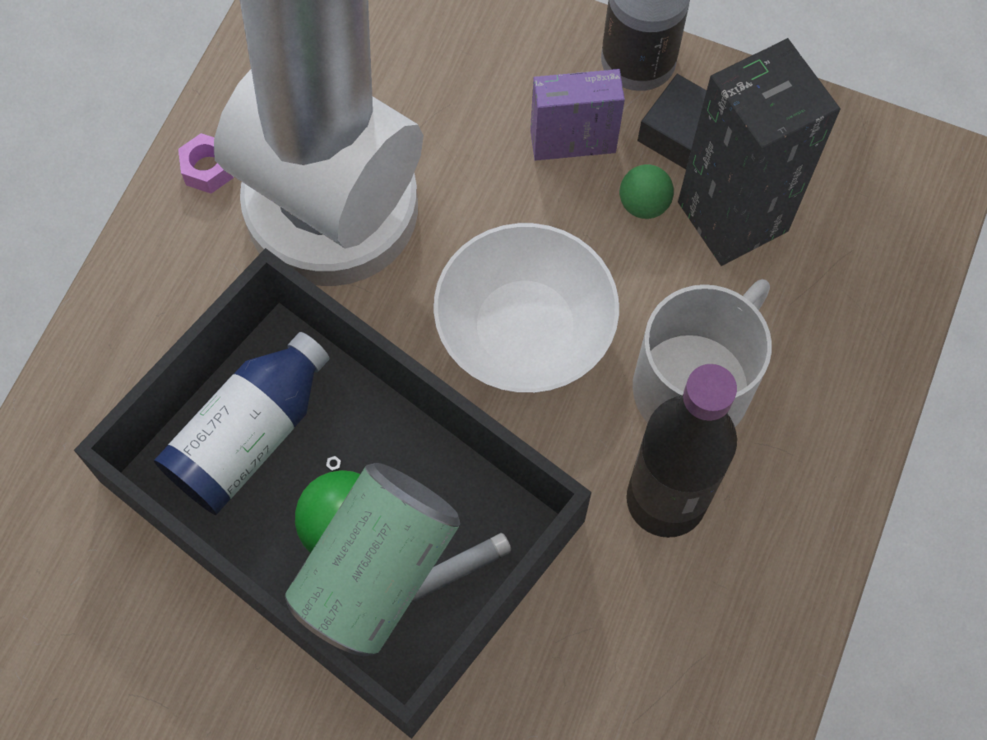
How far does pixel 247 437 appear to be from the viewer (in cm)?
104.3

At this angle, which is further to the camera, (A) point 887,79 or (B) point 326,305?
(A) point 887,79

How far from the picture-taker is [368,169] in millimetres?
1030

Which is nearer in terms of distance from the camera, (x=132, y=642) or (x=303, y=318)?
(x=132, y=642)

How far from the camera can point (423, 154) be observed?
1193 mm

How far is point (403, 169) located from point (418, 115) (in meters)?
0.130

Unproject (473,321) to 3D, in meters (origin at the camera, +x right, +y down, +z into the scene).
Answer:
(-0.016, -0.037, 1.131)

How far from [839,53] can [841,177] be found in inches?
46.05

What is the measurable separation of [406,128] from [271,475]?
274 millimetres

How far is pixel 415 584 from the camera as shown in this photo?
96.4 centimetres

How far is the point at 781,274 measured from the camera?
1155mm

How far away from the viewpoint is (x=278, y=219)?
1.131m

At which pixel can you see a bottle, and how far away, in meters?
(684, 455), 0.929 meters

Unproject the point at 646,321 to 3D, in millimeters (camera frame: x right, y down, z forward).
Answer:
(118, -37, 1139)

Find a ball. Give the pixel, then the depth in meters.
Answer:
[646,191], 1.136 meters

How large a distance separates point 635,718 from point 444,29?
1.929 ft

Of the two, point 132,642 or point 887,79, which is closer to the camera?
point 132,642

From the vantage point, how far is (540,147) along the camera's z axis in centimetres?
117.1

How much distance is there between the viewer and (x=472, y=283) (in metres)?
1.134
